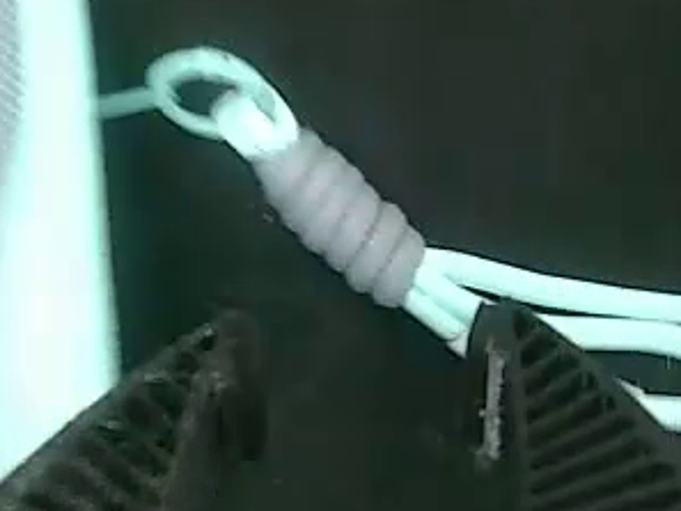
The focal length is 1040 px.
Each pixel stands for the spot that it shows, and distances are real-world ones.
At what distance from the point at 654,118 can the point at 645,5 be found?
27mm

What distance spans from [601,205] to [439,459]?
6.7 centimetres

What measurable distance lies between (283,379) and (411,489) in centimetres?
3.4

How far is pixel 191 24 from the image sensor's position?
219mm

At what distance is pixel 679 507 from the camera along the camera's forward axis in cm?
9.5

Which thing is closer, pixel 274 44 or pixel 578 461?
pixel 578 461

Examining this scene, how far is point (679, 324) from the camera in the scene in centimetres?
23.1

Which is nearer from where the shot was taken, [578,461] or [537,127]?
[578,461]

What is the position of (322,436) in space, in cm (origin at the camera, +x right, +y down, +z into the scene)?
(-0.4, 3.6, 21.1)

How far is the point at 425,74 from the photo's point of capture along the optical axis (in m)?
0.227

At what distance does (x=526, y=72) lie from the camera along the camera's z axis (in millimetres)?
232

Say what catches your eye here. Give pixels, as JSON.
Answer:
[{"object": "zip cord", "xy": [345, 225]}]

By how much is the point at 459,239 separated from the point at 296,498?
6.3 centimetres

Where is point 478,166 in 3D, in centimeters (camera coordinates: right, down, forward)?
(3.0, -2.0, 22.6)

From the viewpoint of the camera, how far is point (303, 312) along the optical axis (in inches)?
8.48

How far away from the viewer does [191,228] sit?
0.215 meters

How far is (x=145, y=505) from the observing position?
107 mm
